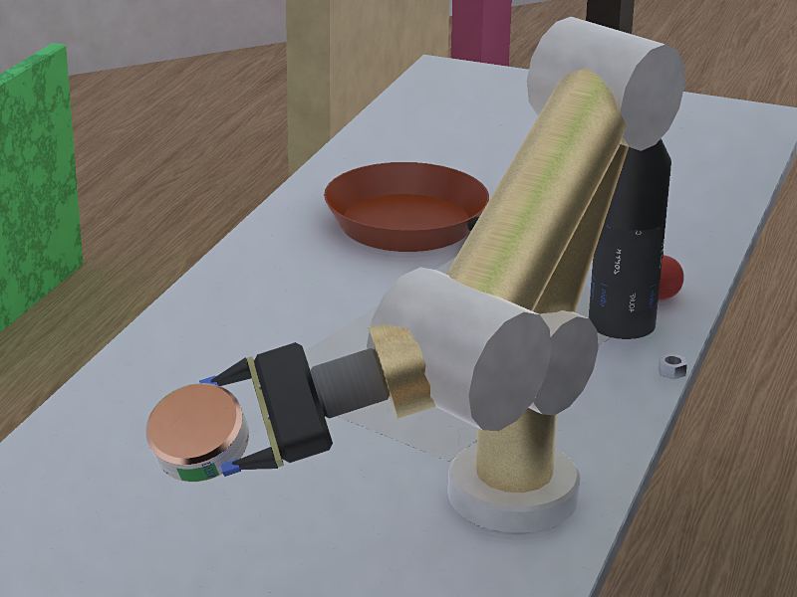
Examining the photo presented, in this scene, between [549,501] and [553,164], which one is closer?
[553,164]

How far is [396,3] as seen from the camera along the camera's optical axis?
380.2 cm

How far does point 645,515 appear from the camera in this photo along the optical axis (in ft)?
10.04

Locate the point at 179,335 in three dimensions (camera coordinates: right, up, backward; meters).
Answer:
(-0.280, -0.048, -2.212)

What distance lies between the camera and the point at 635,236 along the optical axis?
7.061 feet

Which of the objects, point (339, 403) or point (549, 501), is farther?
point (549, 501)

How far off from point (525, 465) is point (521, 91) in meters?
1.29

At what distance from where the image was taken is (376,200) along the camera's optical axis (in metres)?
2.58

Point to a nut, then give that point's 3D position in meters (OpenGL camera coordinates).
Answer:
(672, 366), at (0.338, -0.084, -2.127)

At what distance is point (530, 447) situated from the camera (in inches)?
71.74

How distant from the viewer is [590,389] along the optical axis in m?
2.11

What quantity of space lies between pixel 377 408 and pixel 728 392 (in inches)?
60.75

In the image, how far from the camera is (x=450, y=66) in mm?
3110

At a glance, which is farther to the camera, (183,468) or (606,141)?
(606,141)

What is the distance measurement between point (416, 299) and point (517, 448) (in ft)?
1.27

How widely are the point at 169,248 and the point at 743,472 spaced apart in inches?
58.01

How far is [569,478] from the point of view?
6.145 ft

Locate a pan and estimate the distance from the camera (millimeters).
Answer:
(406, 205), 2566 millimeters

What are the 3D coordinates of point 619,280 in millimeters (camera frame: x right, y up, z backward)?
(279, 23, -2184)
